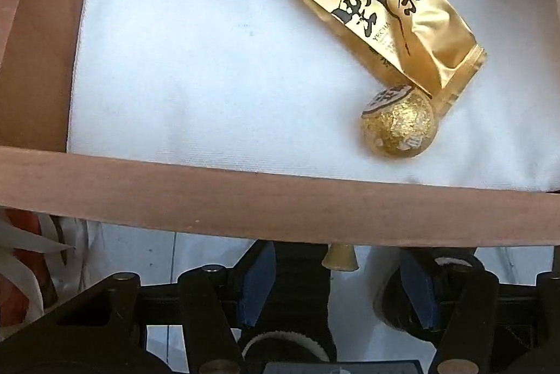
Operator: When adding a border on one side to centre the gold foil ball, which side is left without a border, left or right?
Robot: left
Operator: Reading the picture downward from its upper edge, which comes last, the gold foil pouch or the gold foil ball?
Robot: the gold foil ball
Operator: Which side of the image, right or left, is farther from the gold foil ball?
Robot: left
